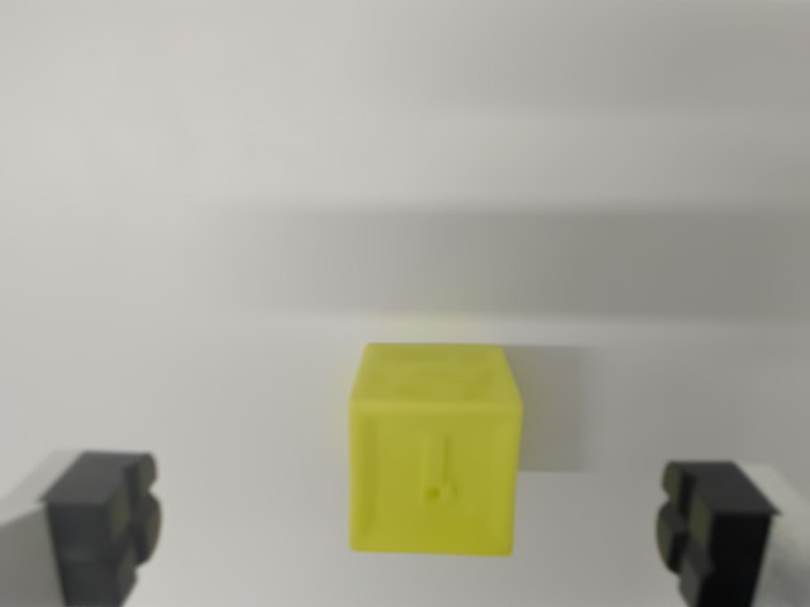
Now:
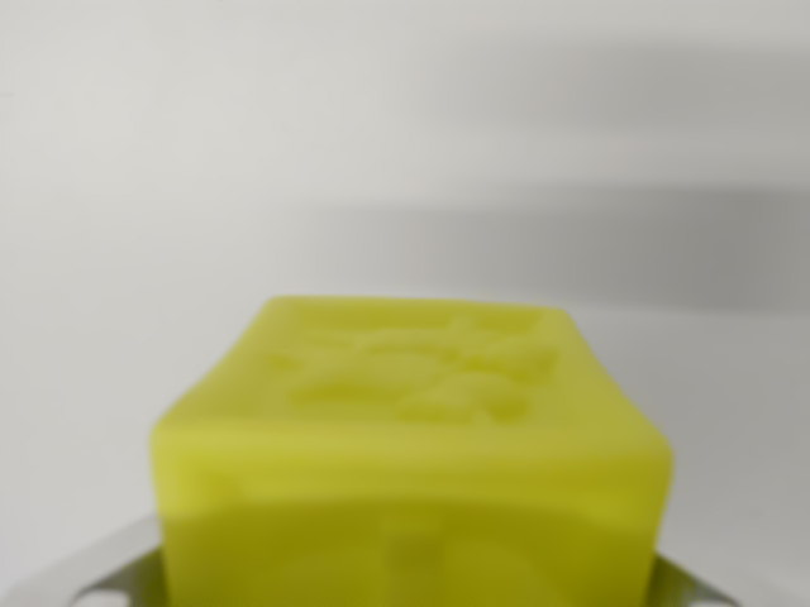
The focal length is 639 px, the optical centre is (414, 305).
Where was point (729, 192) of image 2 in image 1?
out of view
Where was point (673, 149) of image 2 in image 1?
[751, 302]
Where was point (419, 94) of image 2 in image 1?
[430, 242]
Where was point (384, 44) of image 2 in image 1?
[384, 185]
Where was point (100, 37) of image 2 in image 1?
[26, 183]
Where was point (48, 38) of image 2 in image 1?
out of view
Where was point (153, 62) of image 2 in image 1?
[94, 211]
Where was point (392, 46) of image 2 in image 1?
[395, 186]
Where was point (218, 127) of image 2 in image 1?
[179, 285]
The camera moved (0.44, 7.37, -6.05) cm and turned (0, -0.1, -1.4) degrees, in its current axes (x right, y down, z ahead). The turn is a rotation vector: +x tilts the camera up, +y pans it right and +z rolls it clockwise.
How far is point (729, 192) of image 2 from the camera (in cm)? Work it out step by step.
In image 1: out of view, so can't triangulate
Estimated depth ~ 30.1 cm
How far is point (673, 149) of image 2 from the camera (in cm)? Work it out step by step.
In image 1: (751, 302)
Lens distortion: small
Without the rotation = (751, 302) rotated by (0, 0.1, 1.4) degrees = (752, 310)
Disparity in y = 310 - 149 = 161 px
Pixels from centre = 310 - 305 = 5 px
Depth = (focal length * move down - pixels from centre * move ahead) / disparity = (639 * 7.37 - 5 * (-6.05)) / 161 = (4709.43 - (-30.25)) / 161 = 4739.68 / 161 = 29.4 cm
